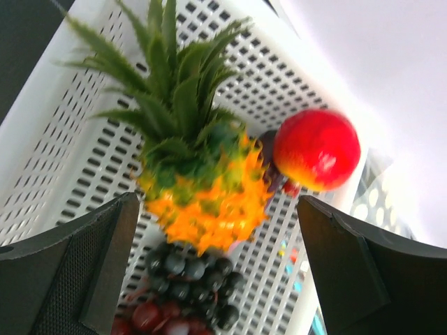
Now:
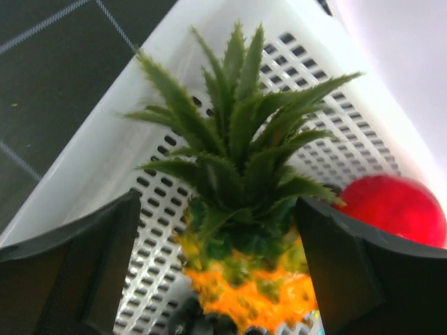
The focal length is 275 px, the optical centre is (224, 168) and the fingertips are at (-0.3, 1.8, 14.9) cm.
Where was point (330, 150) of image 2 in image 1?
[264, 96]
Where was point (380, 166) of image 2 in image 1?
[307, 103]
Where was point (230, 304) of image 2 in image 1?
[185, 228]
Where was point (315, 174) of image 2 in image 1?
[259, 122]
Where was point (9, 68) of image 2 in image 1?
out of view
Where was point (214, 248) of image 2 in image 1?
[164, 178]
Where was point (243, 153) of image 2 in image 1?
[169, 91]
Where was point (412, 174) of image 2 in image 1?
[332, 107]
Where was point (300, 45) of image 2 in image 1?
[213, 1]
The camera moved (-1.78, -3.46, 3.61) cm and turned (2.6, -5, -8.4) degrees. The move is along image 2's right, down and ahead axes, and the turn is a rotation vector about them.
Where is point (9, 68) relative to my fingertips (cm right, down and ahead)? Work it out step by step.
Match in image 1: out of view, so can't triangulate
Estimated depth ≈ 16.8 cm
Right of the camera ≈ -13.3 cm
Down from the camera ≈ -6.3 cm
Offset = (right, down, depth) − fingertips = (-13.3, -6.3, 16.8) − (-0.3, 1.8, 14.9) = (-13.0, -8.1, 1.9) cm
Is that point where the fingertips would close? no
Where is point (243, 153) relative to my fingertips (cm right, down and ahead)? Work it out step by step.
Match in image 1: (169, 91)
Lens distortion: small
Corrected for the turn = (169, 91) rotated by (-2.6, 5, 8.4) degrees = (205, 100)
Disparity in y = 100 − 153 = -53 px
Pixels from centre = 100 − 168 = -68 px
Depth = (focal length × move down − pixels from centre × move ahead) / disparity = (275 × (-3.46) − (-68) × 3.61) / (-53) = (-951.5 − (-245.48)) / (-53) = -706.02 / (-53) = 13.3 cm
Right of the camera = (x − centre x) × depth / focal length = (243 − 224) × 13.3 / 275 = 0.9 cm
Down from the camera = (y − centre y) × depth / focal length = (153 − 168) × 13.3 / 275 = -0.7 cm
Offset = (right, down, depth) − fingertips = (0.9, -0.7, 13.3) − (-0.3, 1.8, 14.9) = (1.2, -2.5, -1.6) cm
Is that point where the fingertips would close? no
